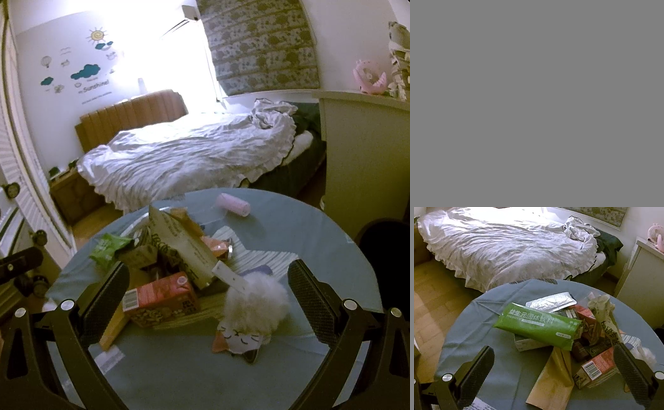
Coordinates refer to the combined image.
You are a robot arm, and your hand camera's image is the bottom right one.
Between the silver foil pouch @ (551,302) and the green drink packet @ (537,328), what's closest to the camera?
Options: the green drink packet | the silver foil pouch
Answer: the green drink packet
Between the brown paper bag @ (551,382) and the point at (590,288), what's closest to the camera?
Options: the point at (590,288) | the brown paper bag @ (551,382)
Answer: the brown paper bag @ (551,382)
Between the point at (583,311) and the red carton @ (596,368), what's closest to the camera?
Options: the point at (583,311) | the red carton @ (596,368)
Answer: the red carton @ (596,368)
Between the point at (447,304) and the round bench @ (490,313), what's closest to the camera?
Options: the point at (447,304) | the round bench @ (490,313)
Answer: the round bench @ (490,313)
Between the point at (586,290) and the point at (548,384), what's closest to the camera?
Options: the point at (548,384) | the point at (586,290)
Answer: the point at (548,384)
Between the point at (438,315) and the point at (476,310), what's closest to the camera?
Options: the point at (438,315) | the point at (476,310)
Answer: the point at (476,310)
Measure how far the red carton @ (596,368) and the round bench @ (490,313) are from each other.
Options: 241 mm | 130 mm
Answer: 241 mm
Quick check: how far is the green drink packet @ (537,328) from the brown paper bag @ (551,382)?
Options: 337 mm | 92 mm | 48 mm | 176 mm
Answer: 92 mm
